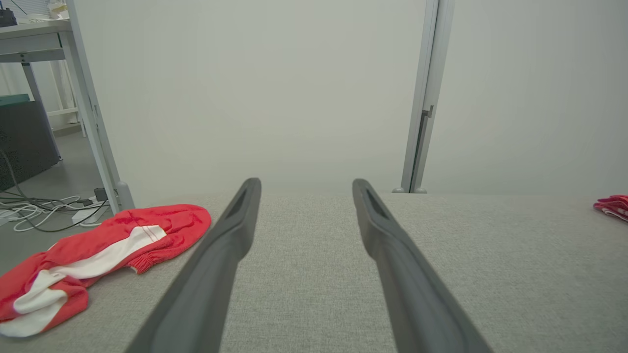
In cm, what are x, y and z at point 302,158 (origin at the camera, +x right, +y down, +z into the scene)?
(-3.4, -3.5, 76.0)

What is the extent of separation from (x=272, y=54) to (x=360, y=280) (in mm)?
608

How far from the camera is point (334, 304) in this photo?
241 mm

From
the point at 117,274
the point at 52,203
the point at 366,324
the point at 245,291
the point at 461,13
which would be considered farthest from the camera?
the point at 52,203

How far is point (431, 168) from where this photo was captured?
750 millimetres

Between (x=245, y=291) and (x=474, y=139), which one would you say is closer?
(x=245, y=291)

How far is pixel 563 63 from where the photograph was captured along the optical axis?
0.609 metres

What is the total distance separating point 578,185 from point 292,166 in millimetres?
934

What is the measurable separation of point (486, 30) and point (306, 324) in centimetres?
77.7

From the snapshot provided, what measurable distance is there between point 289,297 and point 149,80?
752 millimetres

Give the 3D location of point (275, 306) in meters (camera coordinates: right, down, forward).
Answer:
(-0.038, 0.139, 0.240)

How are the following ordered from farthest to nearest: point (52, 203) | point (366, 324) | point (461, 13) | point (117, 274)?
point (52, 203)
point (461, 13)
point (117, 274)
point (366, 324)

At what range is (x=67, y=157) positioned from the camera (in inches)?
69.43

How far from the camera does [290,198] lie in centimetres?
46.5

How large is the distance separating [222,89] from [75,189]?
1269 mm

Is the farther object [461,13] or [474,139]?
[474,139]

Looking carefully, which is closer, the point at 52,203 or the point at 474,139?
the point at 474,139

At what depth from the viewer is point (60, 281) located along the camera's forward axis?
0.789 ft

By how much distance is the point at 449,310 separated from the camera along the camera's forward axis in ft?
0.176

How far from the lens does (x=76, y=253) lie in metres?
0.272

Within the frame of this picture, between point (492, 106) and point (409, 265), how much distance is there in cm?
80.0

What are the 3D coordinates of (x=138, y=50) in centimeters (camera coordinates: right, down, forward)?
(-50.0, -34.1, 66.2)

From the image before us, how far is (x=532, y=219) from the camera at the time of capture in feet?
1.233
